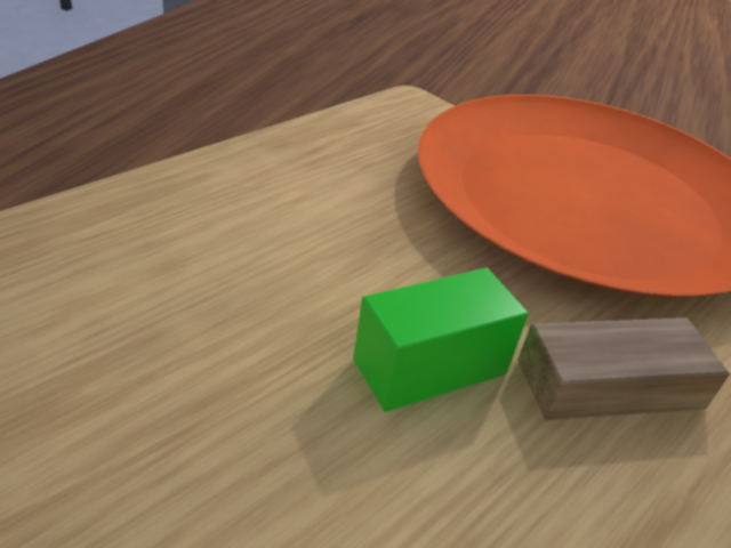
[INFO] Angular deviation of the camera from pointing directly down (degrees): 51°
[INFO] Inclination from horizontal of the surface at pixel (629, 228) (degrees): 0°
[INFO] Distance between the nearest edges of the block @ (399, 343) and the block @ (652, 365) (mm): 7 millimeters
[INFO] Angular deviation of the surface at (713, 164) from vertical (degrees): 58°
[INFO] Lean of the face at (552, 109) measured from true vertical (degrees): 58°
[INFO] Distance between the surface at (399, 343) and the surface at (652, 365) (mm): 99 millimeters
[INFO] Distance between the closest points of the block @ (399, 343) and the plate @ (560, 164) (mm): 38 millimeters
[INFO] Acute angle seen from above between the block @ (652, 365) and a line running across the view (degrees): 10°
